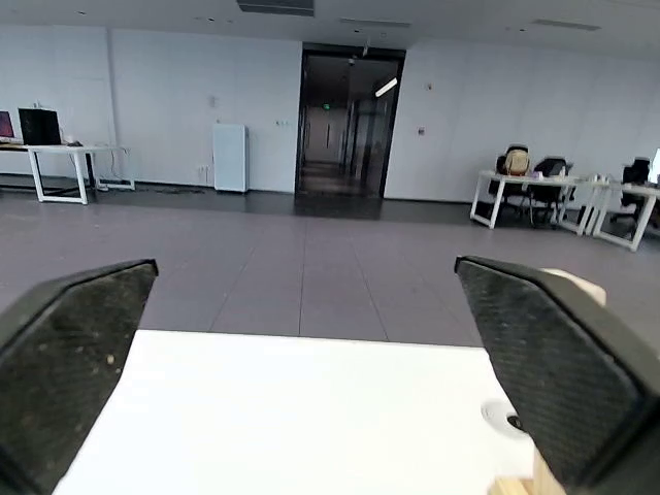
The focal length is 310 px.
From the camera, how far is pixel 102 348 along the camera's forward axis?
0.245 feet

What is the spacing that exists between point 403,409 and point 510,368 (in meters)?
0.36

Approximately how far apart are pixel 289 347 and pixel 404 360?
0.18 meters

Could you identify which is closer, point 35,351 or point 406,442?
point 35,351

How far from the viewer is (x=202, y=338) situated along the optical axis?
1.622 feet

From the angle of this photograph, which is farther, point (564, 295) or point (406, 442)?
point (406, 442)

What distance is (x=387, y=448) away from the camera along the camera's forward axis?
0.34 meters

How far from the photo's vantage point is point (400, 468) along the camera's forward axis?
31.7 centimetres

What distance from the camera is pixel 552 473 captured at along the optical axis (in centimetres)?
6.1

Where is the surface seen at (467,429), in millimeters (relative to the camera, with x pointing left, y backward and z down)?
(-168, -367, 201)

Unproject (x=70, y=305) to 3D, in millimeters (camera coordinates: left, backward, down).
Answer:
(53, -65, 10)

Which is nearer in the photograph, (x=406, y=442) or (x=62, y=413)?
(x=62, y=413)

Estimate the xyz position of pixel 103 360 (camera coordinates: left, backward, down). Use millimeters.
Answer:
(53, -75, 25)

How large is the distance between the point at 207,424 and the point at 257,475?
87mm

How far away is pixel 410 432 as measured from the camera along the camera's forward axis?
0.36 metres

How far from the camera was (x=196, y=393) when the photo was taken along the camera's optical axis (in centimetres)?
39.3

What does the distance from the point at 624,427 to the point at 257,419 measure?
377mm

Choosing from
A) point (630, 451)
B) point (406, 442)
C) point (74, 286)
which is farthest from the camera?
point (406, 442)

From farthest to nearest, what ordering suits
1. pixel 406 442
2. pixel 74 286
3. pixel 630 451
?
pixel 406 442 > pixel 74 286 > pixel 630 451

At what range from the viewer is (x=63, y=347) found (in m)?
0.06

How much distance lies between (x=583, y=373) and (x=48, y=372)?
0.310ft

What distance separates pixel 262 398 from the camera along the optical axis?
1.284 ft

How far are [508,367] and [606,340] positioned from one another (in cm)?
2.7
